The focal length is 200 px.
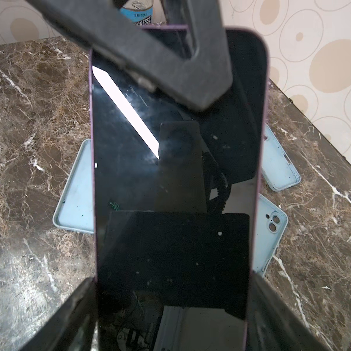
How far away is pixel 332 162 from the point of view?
45.8cm

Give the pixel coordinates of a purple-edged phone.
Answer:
(174, 212)

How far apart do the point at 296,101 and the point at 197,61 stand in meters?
0.610

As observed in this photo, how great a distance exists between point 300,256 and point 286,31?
0.516 metres

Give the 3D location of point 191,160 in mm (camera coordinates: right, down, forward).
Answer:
(7, -6, 84)

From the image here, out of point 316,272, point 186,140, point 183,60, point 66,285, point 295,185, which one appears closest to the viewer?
point 183,60

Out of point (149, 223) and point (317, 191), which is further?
point (317, 191)

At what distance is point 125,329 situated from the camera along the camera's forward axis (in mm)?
96

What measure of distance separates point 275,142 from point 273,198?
0.427 feet

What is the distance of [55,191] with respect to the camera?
1.004 ft

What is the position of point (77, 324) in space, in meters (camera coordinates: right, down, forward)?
(-0.038, 0.054, 0.075)

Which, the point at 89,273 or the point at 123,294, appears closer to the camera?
the point at 123,294

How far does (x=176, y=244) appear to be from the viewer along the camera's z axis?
0.295ft

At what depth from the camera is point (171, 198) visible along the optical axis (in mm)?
87

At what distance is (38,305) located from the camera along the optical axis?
0.244 m

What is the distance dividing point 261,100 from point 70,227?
29.8cm

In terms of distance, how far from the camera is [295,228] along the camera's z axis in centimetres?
36.3

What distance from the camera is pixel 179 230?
0.089 metres
